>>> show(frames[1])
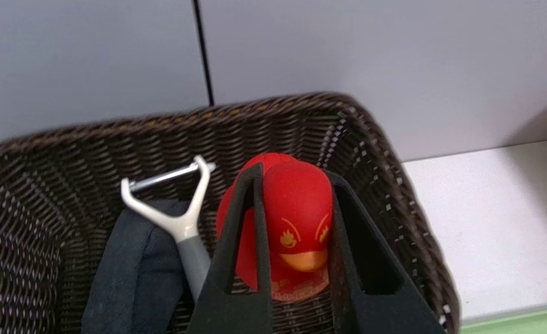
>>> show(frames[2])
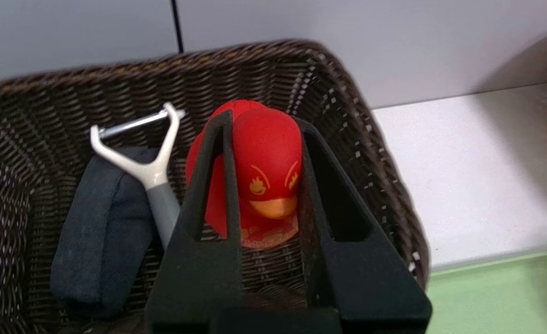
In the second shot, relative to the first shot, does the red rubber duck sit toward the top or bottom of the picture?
top
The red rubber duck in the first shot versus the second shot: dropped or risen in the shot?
dropped
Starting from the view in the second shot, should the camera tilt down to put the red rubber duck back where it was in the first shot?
no
